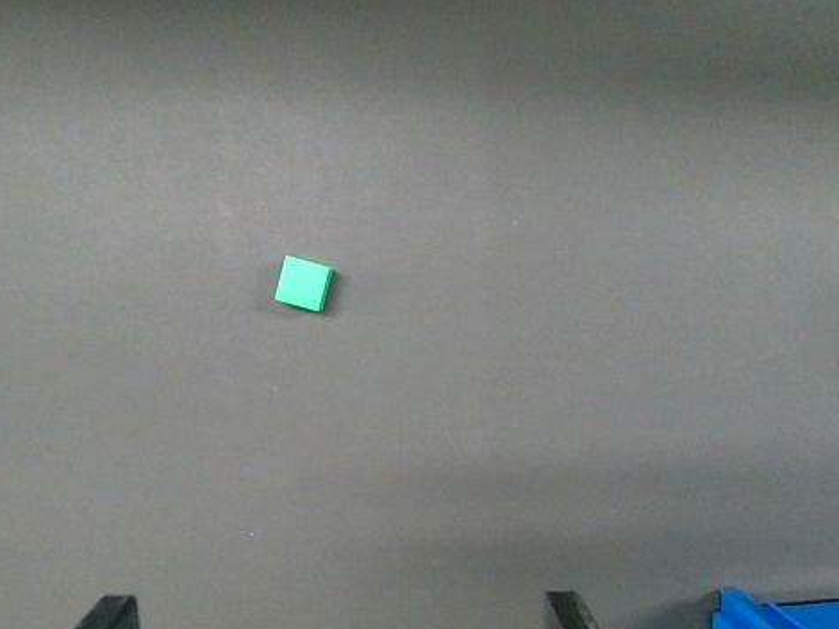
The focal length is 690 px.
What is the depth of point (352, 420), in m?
0.580
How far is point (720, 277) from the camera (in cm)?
56.9
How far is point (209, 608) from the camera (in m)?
0.596
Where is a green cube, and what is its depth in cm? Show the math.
Position in the image: (304, 281)
Opposite edges: (281, 278), (328, 291)
Apparent size = √((328 − 281)² + (291 − 278)²) = 49 px
Physical size ≈ 3.8 cm
Depth = focal length × physical size / apparent size = 690 × 3.8 / 49 = 53.5 cm
